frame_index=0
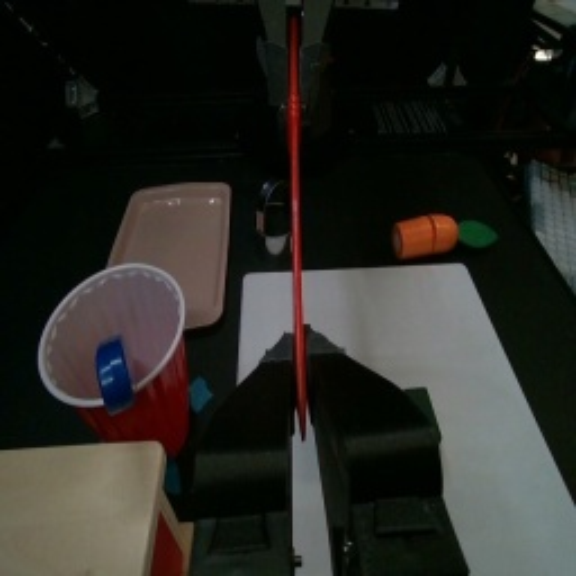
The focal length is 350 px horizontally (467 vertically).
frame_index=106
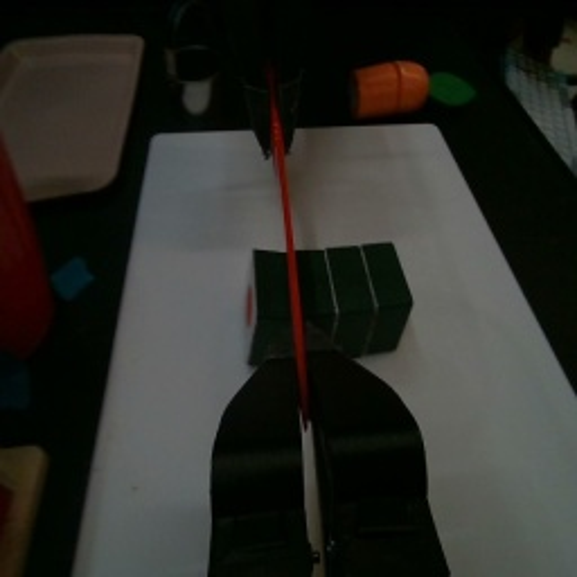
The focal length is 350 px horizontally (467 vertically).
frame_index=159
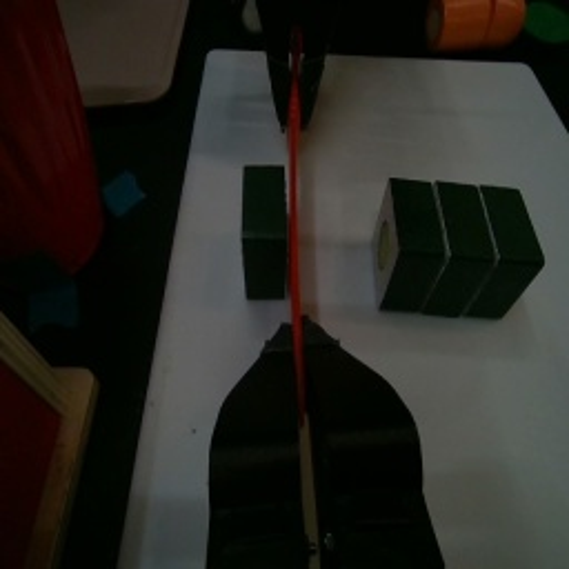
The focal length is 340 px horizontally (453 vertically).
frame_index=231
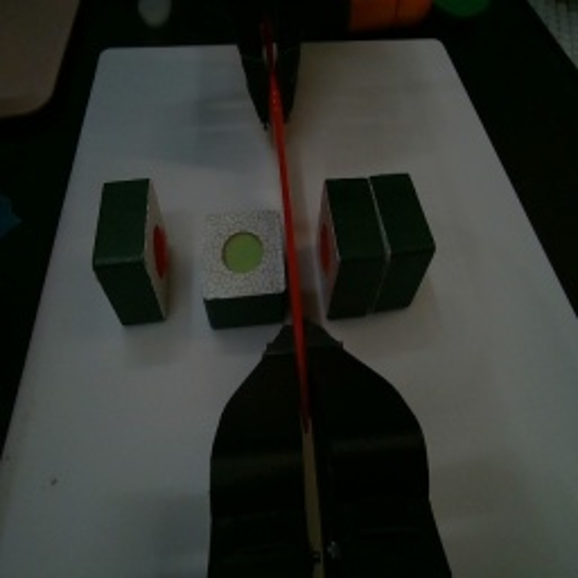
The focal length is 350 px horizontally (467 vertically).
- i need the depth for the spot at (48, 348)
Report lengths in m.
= 0.165
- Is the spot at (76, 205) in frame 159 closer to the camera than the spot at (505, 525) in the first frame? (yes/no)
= yes
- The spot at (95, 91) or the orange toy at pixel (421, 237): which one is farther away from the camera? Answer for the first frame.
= spot at (95, 91)
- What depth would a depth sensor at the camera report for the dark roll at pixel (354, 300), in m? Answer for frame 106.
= 0.189
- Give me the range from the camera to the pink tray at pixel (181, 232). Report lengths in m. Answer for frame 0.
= 0.518
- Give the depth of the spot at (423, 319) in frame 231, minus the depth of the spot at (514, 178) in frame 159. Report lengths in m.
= -0.065
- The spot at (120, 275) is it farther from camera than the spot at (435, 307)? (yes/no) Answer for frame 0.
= no
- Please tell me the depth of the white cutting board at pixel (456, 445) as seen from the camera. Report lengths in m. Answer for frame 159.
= 0.157
